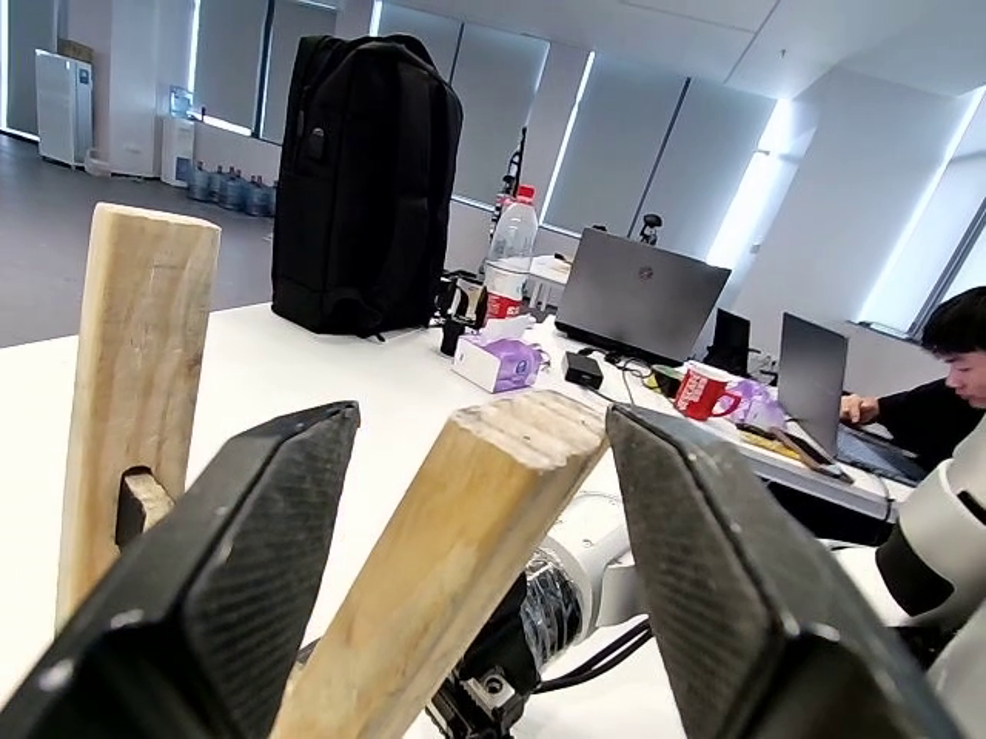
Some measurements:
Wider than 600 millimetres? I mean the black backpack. Nope
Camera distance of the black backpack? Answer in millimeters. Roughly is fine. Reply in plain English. About 642 millimetres from the camera.
